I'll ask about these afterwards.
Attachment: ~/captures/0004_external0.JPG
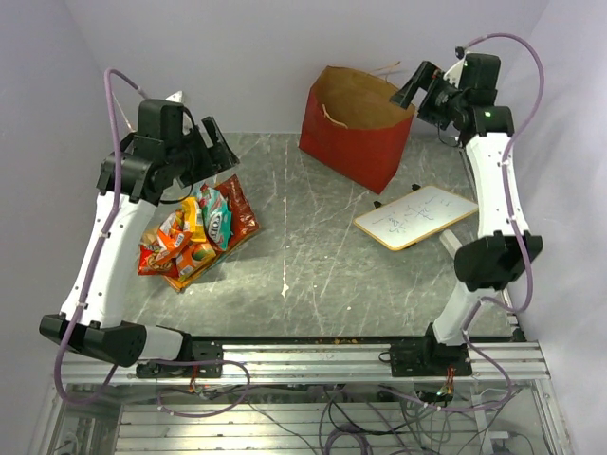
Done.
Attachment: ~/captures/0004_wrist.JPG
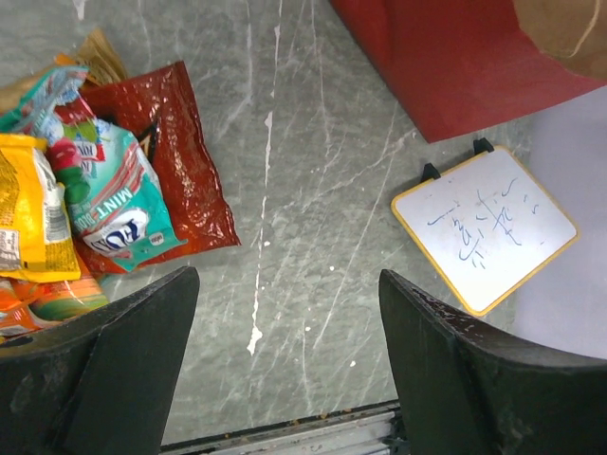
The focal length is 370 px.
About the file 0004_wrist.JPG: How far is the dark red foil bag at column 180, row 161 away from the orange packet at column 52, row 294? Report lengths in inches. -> 6.3
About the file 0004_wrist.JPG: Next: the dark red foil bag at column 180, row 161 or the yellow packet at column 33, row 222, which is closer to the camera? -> yellow packet
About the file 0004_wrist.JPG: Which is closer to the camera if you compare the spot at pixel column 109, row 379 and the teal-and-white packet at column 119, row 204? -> spot at pixel column 109, row 379
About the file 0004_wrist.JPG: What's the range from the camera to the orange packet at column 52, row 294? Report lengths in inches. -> 12.6
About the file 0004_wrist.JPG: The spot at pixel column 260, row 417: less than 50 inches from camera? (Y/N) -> Y
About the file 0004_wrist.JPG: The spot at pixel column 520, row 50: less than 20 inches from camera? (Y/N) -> Y
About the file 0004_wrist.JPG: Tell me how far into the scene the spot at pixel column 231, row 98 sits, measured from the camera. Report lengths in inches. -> 18.4
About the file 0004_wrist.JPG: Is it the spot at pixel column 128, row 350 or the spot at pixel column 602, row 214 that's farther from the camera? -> spot at pixel column 602, row 214
